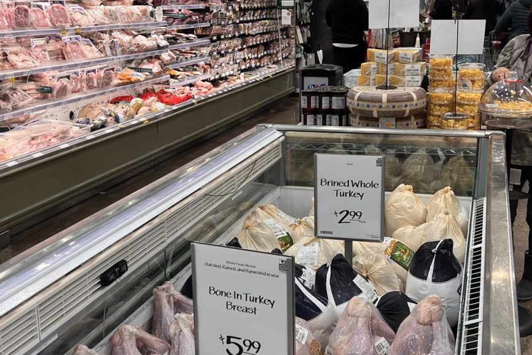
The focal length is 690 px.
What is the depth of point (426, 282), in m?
2.025
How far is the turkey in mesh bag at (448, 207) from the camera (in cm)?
260.4
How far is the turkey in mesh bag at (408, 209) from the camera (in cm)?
264.5
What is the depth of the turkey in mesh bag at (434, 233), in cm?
240.2
